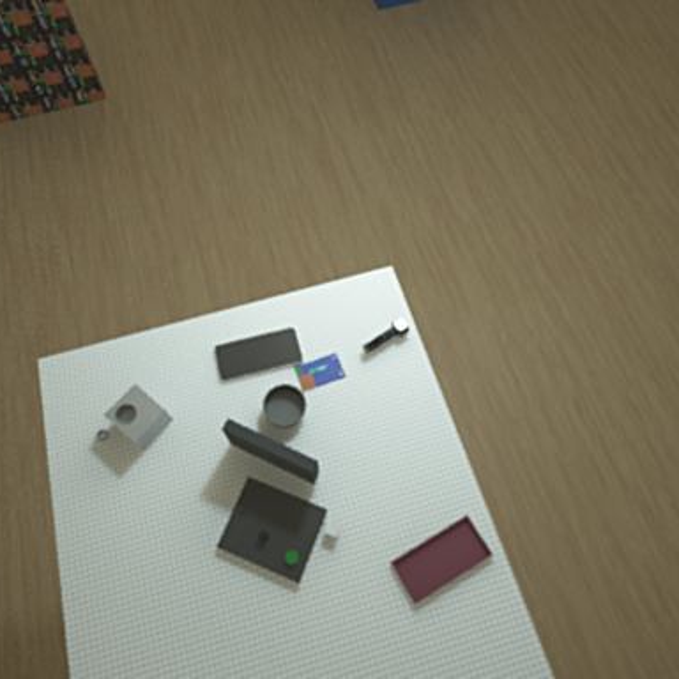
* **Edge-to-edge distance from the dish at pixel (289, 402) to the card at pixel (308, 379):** 1.0cm
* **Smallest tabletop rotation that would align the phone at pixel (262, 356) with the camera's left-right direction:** 15°
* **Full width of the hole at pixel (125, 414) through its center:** 3.8cm
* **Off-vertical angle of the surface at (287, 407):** 90°
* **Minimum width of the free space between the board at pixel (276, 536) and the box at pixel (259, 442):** 3.1cm
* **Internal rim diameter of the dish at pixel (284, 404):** 7.4cm
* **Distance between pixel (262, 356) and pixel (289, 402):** 10.3cm
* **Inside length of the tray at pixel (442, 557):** 14.2cm
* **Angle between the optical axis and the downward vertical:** 24°
